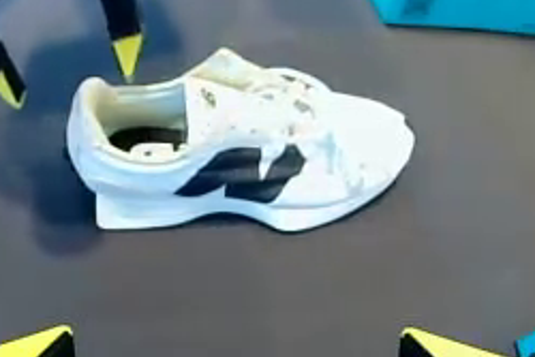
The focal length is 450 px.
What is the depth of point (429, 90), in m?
0.48
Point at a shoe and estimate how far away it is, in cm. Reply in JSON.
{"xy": [240, 146], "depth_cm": 32.0}
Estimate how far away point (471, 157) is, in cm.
43.3
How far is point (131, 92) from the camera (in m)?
0.34
